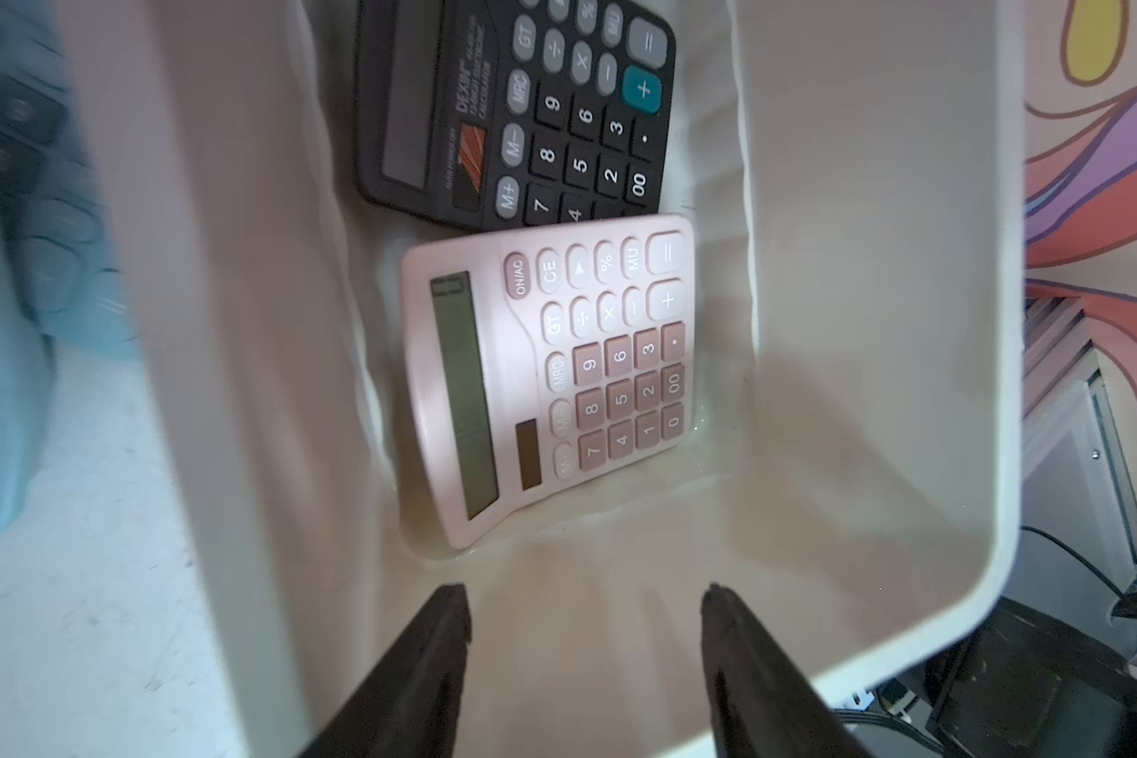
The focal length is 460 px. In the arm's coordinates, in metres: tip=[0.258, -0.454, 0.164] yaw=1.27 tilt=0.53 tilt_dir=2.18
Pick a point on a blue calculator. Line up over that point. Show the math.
Blue calculator: at (42, 163)
Where the gripper would land: (494, 466)
Offset right in the image ≈ -0.150 m
Offset up in the image ≈ 0.108 m
Image right, in the arm's axes = (cos(yaw), sin(yaw)) = (cos(1.27), sin(1.27)) = (0.296, 0.955)
Image up, in the arm's axes = (-sin(yaw), cos(yaw)) = (-0.955, 0.296)
Move = offset right × image right + offset up × image up = -0.150 × (0.296, 0.955) + 0.108 × (-0.955, 0.296) = (-0.148, -0.111) m
Target = tip + move = (0.258, -0.454) + (-0.148, -0.111) = (0.110, -0.565) m
Length of the move = √((-0.148)² + (-0.111)²) = 0.185 m
Lined up before the move (within 0.02 m)? 0.185 ≥ 0.02, so no
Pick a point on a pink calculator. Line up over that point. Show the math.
Pink calculator: at (549, 321)
Where the gripper would land: (494, 466)
Offset right in the image ≈ 0.024 m
Offset up in the image ≈ 0.059 m
Image right, in the arm's axes = (cos(yaw), sin(yaw)) = (cos(1.27), sin(1.27)) = (0.296, 0.955)
Image up, in the arm's axes = (-sin(yaw), cos(yaw)) = (-0.955, 0.296)
Move = offset right × image right + offset up × image up = 0.024 × (0.296, 0.955) + 0.059 × (-0.955, 0.296) = (-0.049, 0.040) m
Target = tip + move = (0.258, -0.454) + (-0.049, 0.040) = (0.209, -0.414) m
Length of the move = √((-0.049)² + 0.040²) = 0.063 m
Lined up before the move (within 0.02 m)? 0.063 ≥ 0.02, so no
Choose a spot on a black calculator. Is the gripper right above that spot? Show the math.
Black calculator: at (518, 66)
Where the gripper would land: (494, 466)
Offset right in the image ≈ 0.012 m
Offset up in the image ≈ 0.160 m
Image right, in the arm's axes = (cos(yaw), sin(yaw)) = (cos(1.27), sin(1.27)) = (0.296, 0.955)
Image up, in the arm's axes = (-sin(yaw), cos(yaw)) = (-0.955, 0.296)
Move = offset right × image right + offset up × image up = 0.012 × (0.296, 0.955) + 0.160 × (-0.955, 0.296) = (-0.149, 0.059) m
Target = tip + move = (0.258, -0.454) + (-0.149, 0.059) = (0.109, -0.395) m
Length of the move = √((-0.149)² + 0.059²) = 0.160 m
Lined up (within 0.02 m)? 0.160 ≥ 0.02, so no
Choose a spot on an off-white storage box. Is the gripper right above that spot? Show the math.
Off-white storage box: at (826, 154)
Where the gripper would land: (494, 466)
Offset right in the image ≈ 0.138 m
Offset up in the image ≈ 0.126 m
Image right, in the arm's axes = (cos(yaw), sin(yaw)) = (cos(1.27), sin(1.27)) = (0.296, 0.955)
Image up, in the arm's axes = (-sin(yaw), cos(yaw)) = (-0.955, 0.296)
Move = offset right × image right + offset up × image up = 0.138 × (0.296, 0.955) + 0.126 × (-0.955, 0.296) = (-0.079, 0.169) m
Target = tip + move = (0.258, -0.454) + (-0.079, 0.169) = (0.179, -0.285) m
Length of the move = √((-0.079)² + 0.169²) = 0.187 m
Lined up (within 0.02 m)? 0.187 ≥ 0.02, so no
